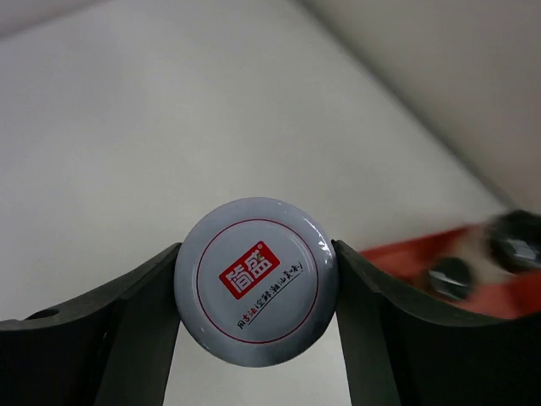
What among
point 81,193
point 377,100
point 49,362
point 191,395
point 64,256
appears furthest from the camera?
point 377,100

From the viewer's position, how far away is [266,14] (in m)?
0.567

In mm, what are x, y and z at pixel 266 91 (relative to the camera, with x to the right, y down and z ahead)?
(-6, -164, 497)

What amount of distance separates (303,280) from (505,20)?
369 mm

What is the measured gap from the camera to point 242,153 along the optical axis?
452 millimetres

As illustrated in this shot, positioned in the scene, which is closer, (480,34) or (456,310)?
(456,310)

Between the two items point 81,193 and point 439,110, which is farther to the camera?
point 439,110

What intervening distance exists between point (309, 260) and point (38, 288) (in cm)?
37.1

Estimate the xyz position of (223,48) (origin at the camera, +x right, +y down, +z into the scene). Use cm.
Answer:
(-7.4, -24.2, 52.7)

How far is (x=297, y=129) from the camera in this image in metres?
0.474

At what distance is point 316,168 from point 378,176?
0.085 meters

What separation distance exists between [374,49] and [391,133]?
0.398ft

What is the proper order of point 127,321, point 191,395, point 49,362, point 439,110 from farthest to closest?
point 439,110 → point 191,395 → point 127,321 → point 49,362

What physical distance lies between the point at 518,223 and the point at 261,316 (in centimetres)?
27.5

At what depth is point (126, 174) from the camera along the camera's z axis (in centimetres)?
42.8

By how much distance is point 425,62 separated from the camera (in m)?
0.425

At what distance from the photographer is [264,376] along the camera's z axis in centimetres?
34.7

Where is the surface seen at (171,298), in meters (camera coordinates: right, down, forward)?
(-0.035, 0.034, 0.120)

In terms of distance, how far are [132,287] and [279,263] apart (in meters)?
0.049

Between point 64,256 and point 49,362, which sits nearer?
point 49,362

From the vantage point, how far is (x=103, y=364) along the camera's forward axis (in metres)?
0.073

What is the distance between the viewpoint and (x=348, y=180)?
1.468ft

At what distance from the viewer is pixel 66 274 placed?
1.227 ft
